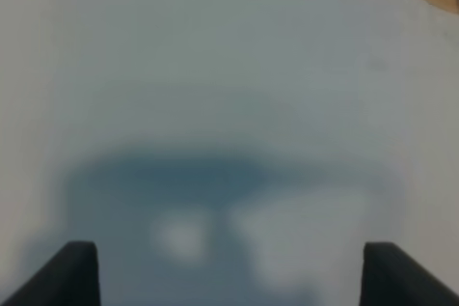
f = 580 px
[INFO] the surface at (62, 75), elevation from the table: 0 cm
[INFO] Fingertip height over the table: 20 cm
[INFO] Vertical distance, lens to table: 33 cm
